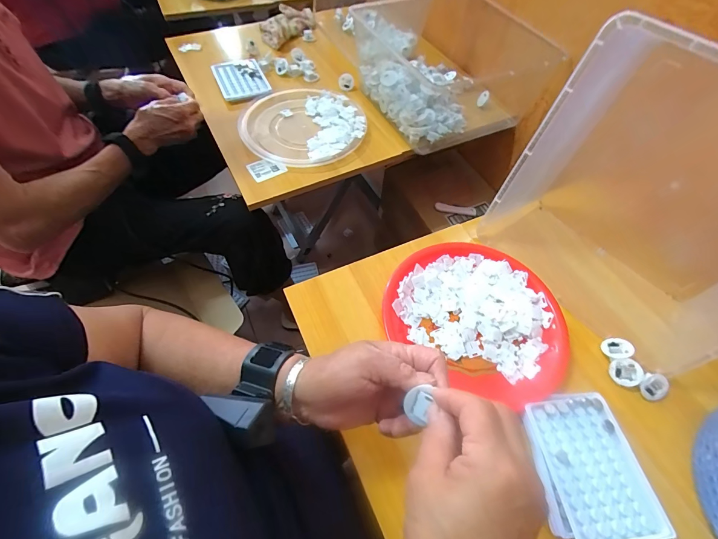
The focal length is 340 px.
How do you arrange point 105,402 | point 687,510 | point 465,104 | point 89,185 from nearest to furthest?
point 105,402
point 687,510
point 89,185
point 465,104

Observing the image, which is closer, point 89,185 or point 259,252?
point 89,185

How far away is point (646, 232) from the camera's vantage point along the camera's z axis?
495 mm

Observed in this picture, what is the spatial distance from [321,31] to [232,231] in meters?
0.669

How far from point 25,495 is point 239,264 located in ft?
1.753

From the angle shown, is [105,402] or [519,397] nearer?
[105,402]

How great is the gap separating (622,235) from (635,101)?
0.190 meters

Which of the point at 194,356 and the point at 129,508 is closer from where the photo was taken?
the point at 129,508

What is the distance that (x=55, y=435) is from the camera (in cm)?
17.0

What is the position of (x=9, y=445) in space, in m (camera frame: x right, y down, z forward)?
(-0.160, 0.080, 0.155)

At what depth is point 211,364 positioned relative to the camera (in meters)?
0.306

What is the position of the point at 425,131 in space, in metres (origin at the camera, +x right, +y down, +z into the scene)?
(0.128, -0.266, 0.653)

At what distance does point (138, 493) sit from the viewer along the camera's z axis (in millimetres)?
174

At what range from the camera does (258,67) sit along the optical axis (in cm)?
73.9

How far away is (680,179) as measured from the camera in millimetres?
450

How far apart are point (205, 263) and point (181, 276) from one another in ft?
0.254

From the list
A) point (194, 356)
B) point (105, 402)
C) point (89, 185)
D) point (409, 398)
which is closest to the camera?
point (105, 402)

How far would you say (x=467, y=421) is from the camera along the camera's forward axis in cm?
20.5

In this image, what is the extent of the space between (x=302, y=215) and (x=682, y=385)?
104.4 centimetres

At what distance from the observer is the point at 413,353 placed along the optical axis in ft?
0.928

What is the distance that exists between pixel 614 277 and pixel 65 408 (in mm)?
644

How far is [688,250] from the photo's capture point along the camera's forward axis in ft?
1.533

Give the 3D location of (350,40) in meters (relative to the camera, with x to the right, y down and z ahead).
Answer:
(-0.022, -0.615, 0.911)
